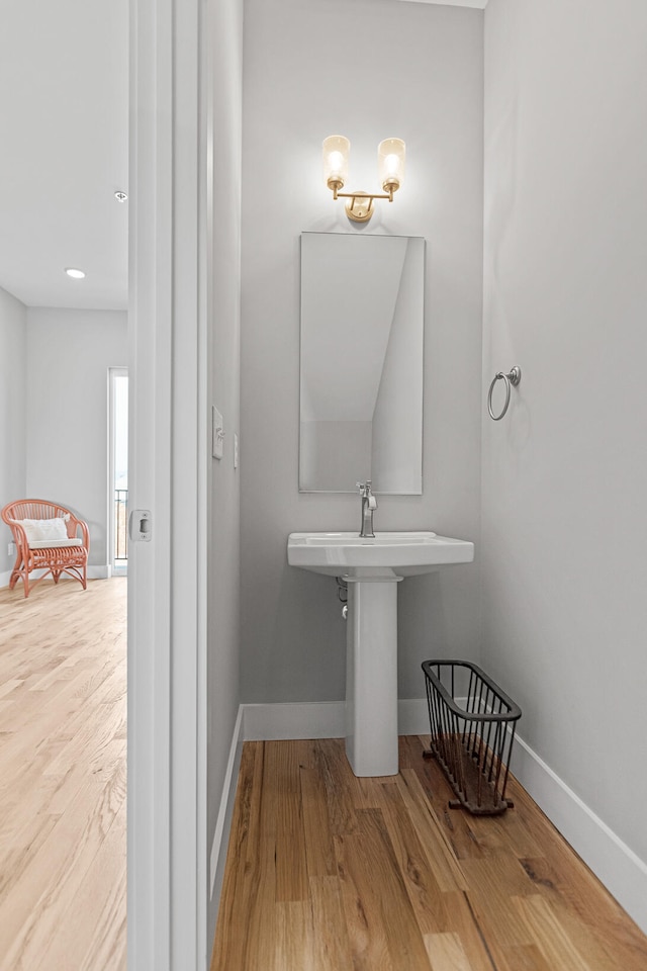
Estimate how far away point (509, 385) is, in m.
1.956
